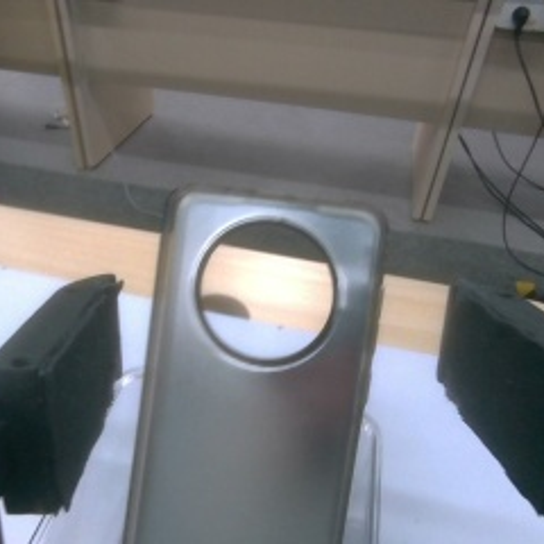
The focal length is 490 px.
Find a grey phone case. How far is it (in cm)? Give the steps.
Location: (248, 436)
Endpoints: (148, 364), (366, 392)
Apparent size = √((366 − 148)² + (392 − 364)²) = 220 px
True size ≈ 7.8 cm
Distance from the camera = focal length × true size ÷ apparent size = 490 × 7.8 ÷ 220 = 17.4 cm
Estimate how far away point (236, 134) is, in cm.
209.7
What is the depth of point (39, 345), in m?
0.072
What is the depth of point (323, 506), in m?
0.171
